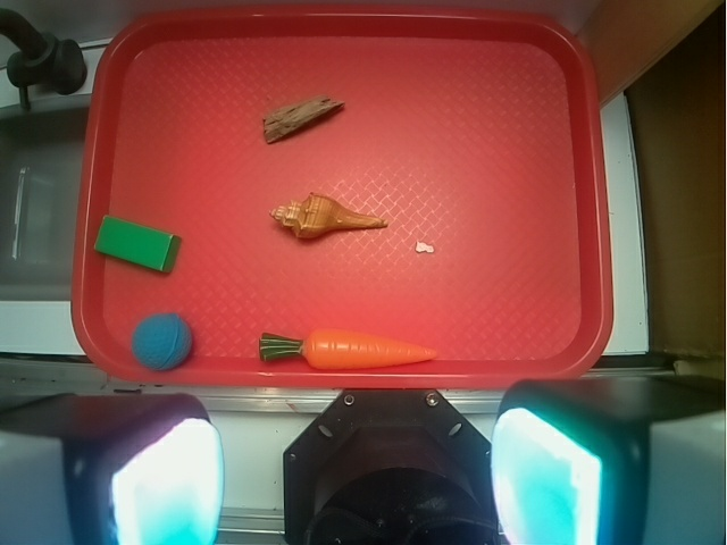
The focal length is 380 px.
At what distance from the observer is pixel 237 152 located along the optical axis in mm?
298

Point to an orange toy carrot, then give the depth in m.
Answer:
(357,350), 0.264 m

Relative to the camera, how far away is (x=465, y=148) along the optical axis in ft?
0.98

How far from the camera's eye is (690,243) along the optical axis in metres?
0.25

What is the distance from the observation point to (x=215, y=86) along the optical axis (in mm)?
304

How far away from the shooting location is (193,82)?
304mm

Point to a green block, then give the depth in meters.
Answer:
(138,242), 0.279 meters

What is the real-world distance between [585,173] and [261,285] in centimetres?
27.0

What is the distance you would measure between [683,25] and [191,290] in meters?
0.38

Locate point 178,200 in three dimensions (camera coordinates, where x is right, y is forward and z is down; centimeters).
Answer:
(-13.2, 29.4, -6.2)

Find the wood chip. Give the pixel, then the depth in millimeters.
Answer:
(302,118), 288 millimeters

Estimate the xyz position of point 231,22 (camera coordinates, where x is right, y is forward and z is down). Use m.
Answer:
(-0.096, 0.301, -0.215)

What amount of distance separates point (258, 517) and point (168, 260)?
8.13 inches

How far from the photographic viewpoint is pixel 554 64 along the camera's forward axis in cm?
30.7

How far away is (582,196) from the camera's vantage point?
0.951 feet

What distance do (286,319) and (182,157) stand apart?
15.7 cm

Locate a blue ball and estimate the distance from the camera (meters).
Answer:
(164, 341), 0.255 meters

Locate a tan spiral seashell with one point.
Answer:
(322, 216)

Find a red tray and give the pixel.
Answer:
[568,170]

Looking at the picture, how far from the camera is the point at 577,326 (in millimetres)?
283
